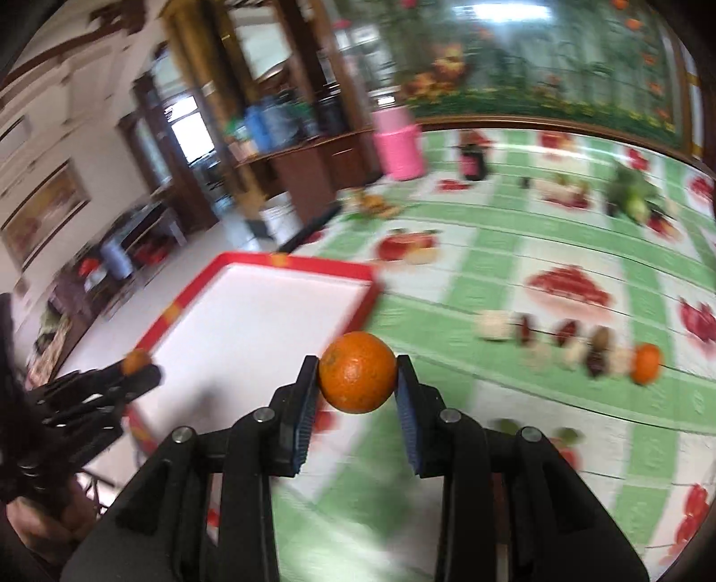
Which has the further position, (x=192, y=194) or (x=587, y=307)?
(x=192, y=194)

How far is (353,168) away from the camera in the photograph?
1.440 metres

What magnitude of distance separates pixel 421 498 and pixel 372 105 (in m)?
1.604

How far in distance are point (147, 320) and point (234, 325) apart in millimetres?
2476

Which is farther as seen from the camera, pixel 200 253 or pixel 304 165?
pixel 200 253

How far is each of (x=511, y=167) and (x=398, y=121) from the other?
0.781 feet

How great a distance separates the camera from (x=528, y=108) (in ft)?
2.705

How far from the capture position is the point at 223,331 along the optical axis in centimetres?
29.1

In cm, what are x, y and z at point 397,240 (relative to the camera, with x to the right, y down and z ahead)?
(5.4, -7.0, 34.7)

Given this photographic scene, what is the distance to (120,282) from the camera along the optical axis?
276.0 centimetres

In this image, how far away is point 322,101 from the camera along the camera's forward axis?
1.205 m

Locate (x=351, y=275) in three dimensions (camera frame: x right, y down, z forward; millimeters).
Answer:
(-3, -20, 276)

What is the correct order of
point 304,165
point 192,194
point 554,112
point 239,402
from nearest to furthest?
1. point 239,402
2. point 554,112
3. point 304,165
4. point 192,194

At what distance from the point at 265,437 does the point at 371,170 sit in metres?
1.590

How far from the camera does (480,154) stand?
0.388 m

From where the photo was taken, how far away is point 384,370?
0.334ft

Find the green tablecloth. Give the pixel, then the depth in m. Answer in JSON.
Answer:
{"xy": [577, 250], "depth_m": 0.236}

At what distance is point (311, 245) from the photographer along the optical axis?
403 millimetres
